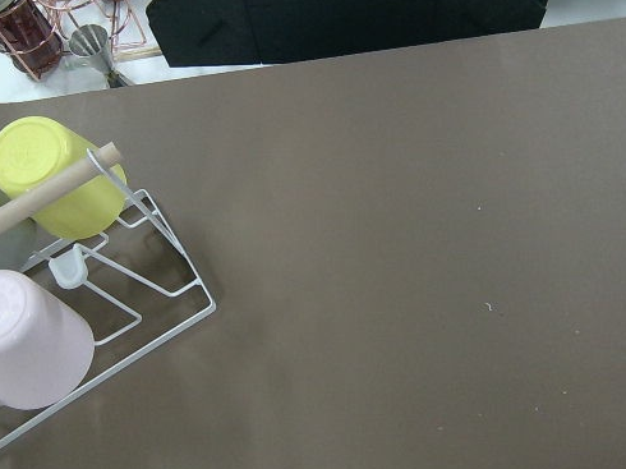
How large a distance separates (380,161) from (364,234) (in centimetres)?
7.1

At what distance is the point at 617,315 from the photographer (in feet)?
1.552

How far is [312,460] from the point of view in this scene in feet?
1.487

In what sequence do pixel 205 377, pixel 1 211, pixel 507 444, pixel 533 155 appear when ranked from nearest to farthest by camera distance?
pixel 1 211, pixel 507 444, pixel 205 377, pixel 533 155

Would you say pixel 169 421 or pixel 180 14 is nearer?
pixel 169 421

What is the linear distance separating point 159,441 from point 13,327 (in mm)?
174

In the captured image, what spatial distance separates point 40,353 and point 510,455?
0.337 metres

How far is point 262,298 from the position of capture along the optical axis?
0.501m

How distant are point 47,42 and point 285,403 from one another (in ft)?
1.634

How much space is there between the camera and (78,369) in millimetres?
401

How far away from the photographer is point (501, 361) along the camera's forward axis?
0.468 metres

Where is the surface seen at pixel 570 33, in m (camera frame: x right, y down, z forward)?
(0.244, -0.190, 0.566)

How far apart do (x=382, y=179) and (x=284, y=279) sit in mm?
125

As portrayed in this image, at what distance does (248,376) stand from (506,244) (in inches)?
9.44

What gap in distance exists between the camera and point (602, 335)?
0.469 metres

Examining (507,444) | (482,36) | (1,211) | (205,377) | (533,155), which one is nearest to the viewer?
(1,211)

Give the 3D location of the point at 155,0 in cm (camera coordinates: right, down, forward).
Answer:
(-15.4, -22.8, 57.7)

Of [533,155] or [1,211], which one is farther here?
[533,155]

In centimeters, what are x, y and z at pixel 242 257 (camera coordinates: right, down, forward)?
(-6.2, 2.0, 51.5)

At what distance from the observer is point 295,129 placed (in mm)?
554

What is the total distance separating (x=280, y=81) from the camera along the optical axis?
573mm

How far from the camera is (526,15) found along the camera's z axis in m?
0.583

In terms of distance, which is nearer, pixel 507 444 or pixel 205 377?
pixel 507 444
